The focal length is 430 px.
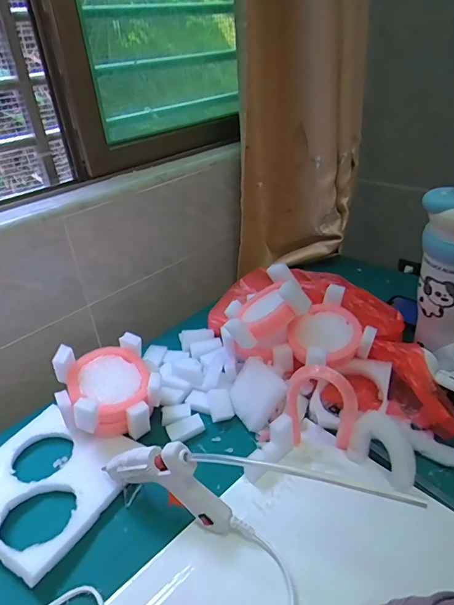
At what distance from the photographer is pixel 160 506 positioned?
0.498 metres

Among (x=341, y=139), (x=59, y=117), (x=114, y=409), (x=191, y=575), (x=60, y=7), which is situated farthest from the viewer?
(x=341, y=139)

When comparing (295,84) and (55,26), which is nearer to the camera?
(55,26)

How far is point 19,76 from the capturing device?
69.1 cm

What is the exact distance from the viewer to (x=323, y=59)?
70.8 cm

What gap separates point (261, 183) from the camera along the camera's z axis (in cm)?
98.4

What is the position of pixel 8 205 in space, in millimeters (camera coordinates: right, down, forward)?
(-400, -178, 778)

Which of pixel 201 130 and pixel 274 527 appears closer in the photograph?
pixel 274 527

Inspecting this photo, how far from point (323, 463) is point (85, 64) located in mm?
699

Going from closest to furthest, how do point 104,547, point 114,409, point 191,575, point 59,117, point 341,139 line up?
point 191,575
point 104,547
point 114,409
point 59,117
point 341,139

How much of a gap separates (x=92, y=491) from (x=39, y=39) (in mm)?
680

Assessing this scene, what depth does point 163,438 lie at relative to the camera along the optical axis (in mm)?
560

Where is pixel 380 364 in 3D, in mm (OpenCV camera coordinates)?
(204, 83, 565)

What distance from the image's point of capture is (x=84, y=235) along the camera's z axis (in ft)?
2.406

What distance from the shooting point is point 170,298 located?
36.19 inches

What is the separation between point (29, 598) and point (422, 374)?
50.0 centimetres

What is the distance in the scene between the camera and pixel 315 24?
0.688m

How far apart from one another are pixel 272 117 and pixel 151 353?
0.527 metres

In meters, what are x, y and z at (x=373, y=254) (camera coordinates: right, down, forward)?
(0.462, -0.153, 1.344)

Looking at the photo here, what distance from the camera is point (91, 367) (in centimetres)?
56.3

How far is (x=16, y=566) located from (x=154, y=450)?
0.553 ft

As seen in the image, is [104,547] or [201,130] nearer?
[104,547]

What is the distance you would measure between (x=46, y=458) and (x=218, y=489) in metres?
0.231
